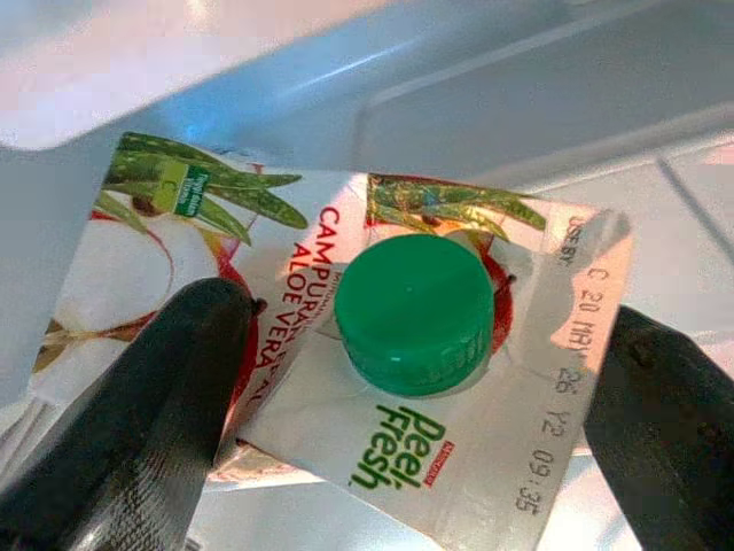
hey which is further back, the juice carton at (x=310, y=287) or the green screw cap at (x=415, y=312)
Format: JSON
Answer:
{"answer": "juice carton"}
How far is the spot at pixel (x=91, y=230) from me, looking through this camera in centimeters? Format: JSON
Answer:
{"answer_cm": 11.2}
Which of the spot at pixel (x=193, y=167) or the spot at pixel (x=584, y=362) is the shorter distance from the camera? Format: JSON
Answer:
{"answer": "spot at pixel (x=584, y=362)"}
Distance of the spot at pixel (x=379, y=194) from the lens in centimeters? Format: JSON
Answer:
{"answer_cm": 11.2}
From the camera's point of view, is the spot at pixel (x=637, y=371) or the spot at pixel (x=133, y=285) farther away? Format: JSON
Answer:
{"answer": "spot at pixel (x=133, y=285)"}
